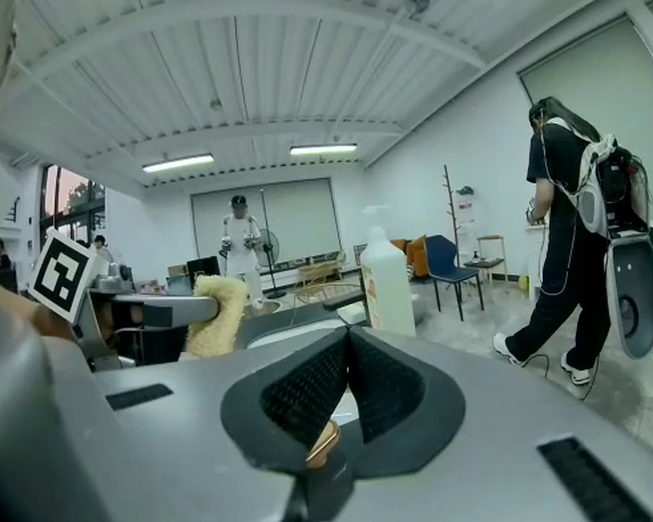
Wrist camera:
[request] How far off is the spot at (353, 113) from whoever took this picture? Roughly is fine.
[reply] 274 cm, roughly.
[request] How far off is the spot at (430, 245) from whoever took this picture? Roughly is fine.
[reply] 200 cm, roughly.
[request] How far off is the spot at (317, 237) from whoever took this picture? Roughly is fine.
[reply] 477 cm, roughly.
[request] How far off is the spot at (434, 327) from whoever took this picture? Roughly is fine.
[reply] 178 cm, roughly.
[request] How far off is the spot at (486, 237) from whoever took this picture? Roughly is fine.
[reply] 204 cm, roughly.
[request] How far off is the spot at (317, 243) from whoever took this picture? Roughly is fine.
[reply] 479 cm, roughly.
